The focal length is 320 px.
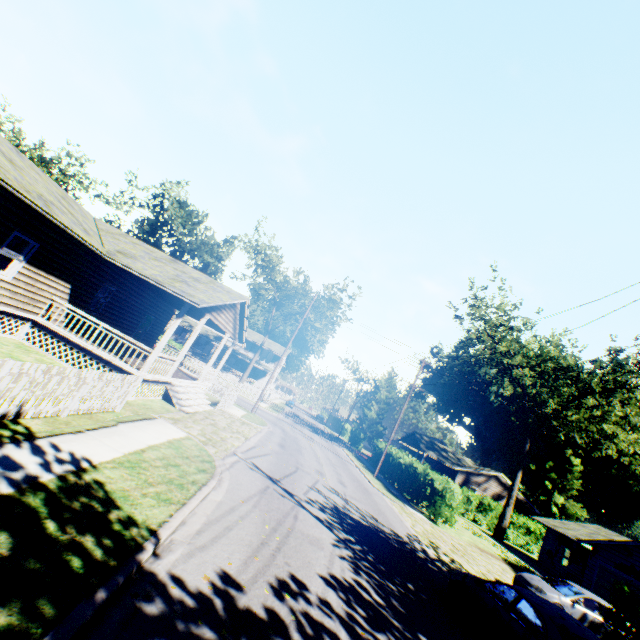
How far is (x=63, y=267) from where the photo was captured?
12.9 m

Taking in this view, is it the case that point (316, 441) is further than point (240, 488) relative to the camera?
Yes

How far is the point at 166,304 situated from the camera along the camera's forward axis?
2166 cm

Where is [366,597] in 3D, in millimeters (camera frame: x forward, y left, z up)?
(7156, -1040, -6206)

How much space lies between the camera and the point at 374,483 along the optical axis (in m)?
24.4

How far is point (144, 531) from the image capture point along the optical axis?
5.26 metres

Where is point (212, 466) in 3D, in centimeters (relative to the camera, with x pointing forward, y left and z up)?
(982, 330, -450)

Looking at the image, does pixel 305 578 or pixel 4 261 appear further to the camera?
pixel 4 261

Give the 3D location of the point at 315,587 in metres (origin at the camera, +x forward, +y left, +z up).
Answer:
(6.49, 0.09, -5.42)

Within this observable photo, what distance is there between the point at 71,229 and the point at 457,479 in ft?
157

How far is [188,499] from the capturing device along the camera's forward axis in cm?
705

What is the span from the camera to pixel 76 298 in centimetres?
1425

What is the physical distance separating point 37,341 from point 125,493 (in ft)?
33.8

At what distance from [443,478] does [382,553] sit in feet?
45.9

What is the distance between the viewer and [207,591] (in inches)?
191

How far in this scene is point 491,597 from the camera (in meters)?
8.14

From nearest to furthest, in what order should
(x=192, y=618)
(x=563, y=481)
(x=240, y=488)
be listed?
(x=192, y=618) → (x=240, y=488) → (x=563, y=481)

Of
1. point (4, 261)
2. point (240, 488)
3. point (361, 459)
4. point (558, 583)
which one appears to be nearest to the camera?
point (240, 488)

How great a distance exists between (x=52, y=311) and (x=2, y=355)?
388cm

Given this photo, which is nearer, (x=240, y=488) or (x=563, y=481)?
(x=240, y=488)

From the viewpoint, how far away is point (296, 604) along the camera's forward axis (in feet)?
18.5

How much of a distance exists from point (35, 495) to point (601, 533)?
4099 cm

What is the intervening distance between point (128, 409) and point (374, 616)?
9664mm
